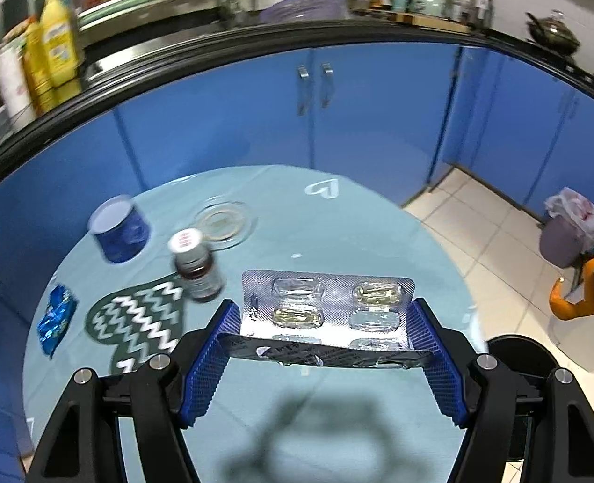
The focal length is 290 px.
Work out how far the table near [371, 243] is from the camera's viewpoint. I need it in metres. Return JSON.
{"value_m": 0.324}
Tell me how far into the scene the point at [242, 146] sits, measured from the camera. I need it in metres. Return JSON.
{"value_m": 0.519}
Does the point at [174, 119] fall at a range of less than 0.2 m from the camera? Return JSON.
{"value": false}
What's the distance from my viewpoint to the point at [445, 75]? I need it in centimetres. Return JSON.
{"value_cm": 81.8}
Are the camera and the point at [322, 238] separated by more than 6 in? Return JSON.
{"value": true}
